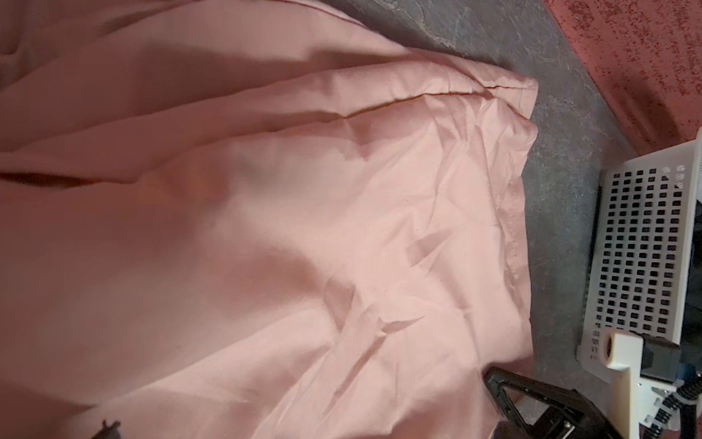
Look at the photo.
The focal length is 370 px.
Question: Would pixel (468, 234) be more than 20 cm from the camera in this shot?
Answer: yep

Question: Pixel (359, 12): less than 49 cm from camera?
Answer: yep

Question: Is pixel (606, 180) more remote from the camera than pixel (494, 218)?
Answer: yep

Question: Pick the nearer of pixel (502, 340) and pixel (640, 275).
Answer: pixel (502, 340)

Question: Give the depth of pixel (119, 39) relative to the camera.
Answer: 14.3 cm

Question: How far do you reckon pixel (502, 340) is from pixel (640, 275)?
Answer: 27.2 cm

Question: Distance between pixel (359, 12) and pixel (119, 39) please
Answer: 16.4 cm

